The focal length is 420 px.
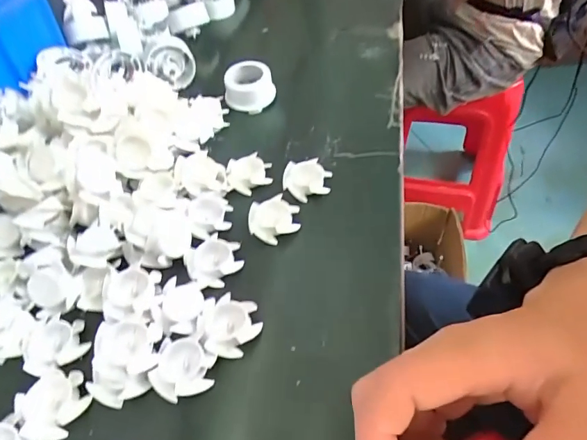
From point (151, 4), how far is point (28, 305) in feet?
1.467

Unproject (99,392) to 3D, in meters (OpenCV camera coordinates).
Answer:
(-0.119, 0.106, 0.257)

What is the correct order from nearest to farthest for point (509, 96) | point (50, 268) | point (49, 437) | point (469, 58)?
point (49, 437), point (50, 268), point (469, 58), point (509, 96)

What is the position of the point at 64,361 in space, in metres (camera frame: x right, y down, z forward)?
(-0.148, 0.092, 0.272)

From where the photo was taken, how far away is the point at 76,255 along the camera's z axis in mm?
303

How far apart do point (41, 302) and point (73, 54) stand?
308 millimetres

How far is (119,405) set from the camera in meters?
0.256

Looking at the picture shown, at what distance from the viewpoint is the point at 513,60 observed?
2.798 feet

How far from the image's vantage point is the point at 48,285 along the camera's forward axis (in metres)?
0.294

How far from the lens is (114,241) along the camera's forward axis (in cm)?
32.1

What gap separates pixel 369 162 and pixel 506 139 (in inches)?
33.89

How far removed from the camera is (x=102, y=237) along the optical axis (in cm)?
32.3

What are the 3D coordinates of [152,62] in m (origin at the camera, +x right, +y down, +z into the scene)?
(-0.158, -0.176, 0.468)

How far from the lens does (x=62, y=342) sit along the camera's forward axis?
11.33 inches

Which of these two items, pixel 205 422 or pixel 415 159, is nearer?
pixel 205 422

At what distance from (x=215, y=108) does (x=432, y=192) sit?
0.868 m

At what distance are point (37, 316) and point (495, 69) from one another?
2.951 feet

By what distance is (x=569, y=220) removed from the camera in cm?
134.1

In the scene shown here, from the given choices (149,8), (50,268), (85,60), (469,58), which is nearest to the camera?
(50,268)

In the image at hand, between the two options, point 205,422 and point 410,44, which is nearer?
point 205,422

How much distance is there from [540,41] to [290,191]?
78.4 cm

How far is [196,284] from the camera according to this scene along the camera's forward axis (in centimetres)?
30.2
